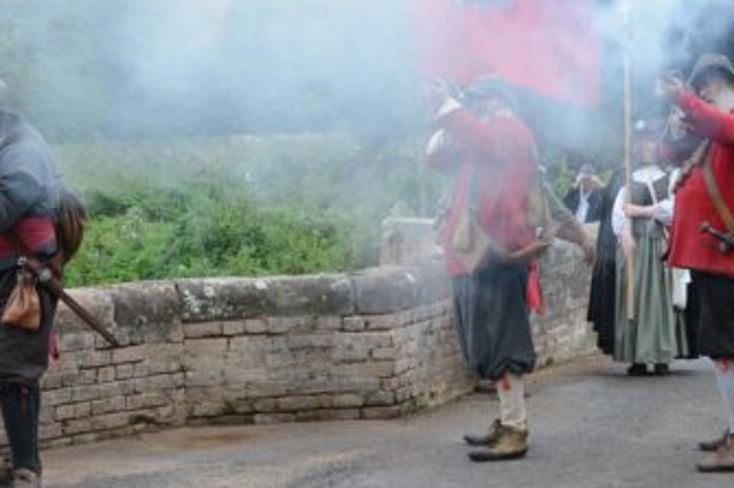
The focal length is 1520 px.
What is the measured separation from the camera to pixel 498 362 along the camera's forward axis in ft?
25.3

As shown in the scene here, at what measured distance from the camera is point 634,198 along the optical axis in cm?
1056

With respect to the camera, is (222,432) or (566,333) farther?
(566,333)

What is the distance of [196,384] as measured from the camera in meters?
9.01

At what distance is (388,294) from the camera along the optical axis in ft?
29.9

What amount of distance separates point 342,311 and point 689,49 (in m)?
6.43

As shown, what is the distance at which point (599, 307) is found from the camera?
1111cm

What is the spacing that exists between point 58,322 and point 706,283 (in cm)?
352

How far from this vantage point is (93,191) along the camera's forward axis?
12.8m

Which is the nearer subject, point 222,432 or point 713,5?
point 222,432

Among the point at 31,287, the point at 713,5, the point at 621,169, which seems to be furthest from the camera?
the point at 713,5

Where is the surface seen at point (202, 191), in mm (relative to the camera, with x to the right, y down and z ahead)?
(-1373, -440, 12660)

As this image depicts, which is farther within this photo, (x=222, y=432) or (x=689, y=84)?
(x=222, y=432)

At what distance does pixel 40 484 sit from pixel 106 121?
4662 mm

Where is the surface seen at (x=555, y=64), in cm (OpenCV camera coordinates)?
(145, -139, 1164)

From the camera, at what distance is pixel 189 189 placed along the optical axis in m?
12.7

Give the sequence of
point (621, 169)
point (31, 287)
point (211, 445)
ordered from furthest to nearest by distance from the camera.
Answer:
point (621, 169)
point (211, 445)
point (31, 287)

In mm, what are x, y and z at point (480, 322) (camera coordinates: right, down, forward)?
(587, 405, 7831)

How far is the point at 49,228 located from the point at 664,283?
202 inches

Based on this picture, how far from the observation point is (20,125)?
22.8 ft

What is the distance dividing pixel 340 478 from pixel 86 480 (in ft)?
4.15

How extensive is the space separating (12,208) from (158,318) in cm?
228

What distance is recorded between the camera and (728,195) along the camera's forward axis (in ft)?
23.5
